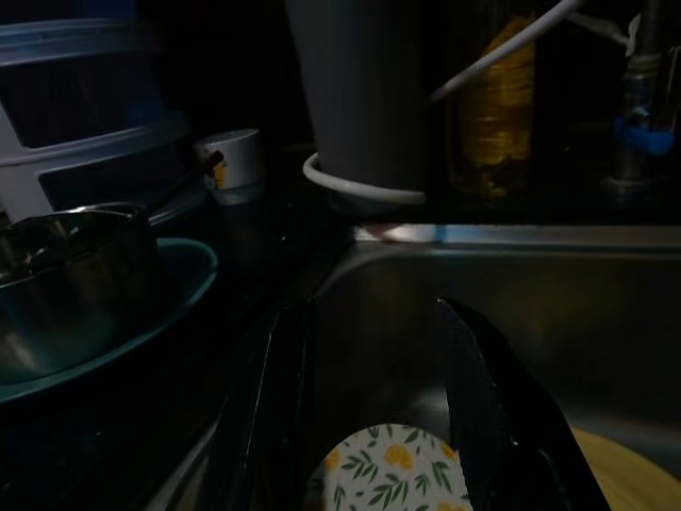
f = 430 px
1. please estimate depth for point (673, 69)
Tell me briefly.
31.8 centimeters.
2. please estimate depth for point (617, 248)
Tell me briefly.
36.4 centimeters.
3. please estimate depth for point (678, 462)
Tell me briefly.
37.1 centimeters.
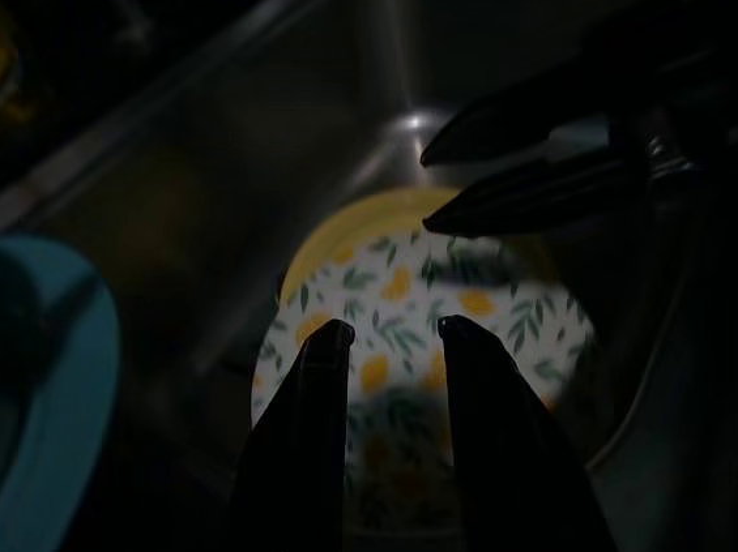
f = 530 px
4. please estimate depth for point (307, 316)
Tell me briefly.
26.4 centimeters.
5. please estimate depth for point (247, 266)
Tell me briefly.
39.9 centimeters.
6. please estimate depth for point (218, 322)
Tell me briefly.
38.6 centimeters.
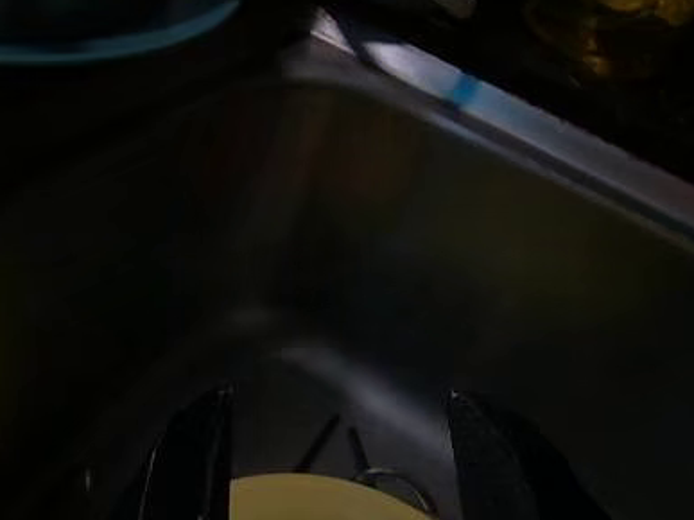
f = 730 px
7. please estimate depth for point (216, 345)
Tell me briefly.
41.9 centimeters.
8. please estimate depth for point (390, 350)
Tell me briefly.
44.5 centimeters.
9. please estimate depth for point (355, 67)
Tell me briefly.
38.1 centimeters.
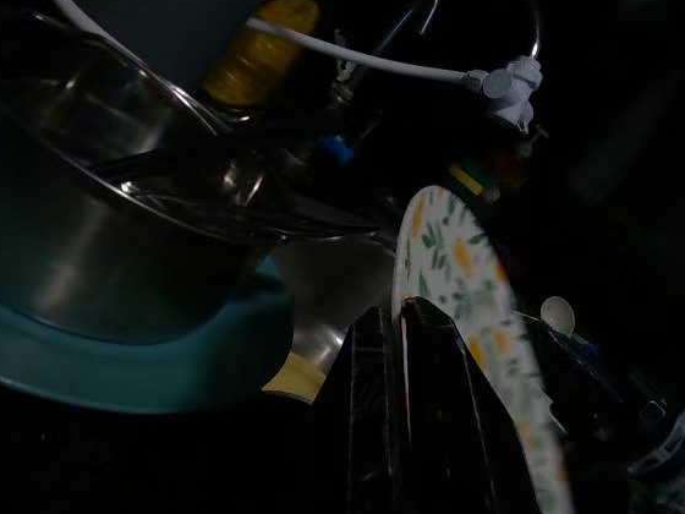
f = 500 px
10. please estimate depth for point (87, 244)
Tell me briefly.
17.7 centimeters.
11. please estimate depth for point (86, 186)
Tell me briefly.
16.6 centimeters.
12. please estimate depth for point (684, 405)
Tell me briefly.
29.5 centimeters.
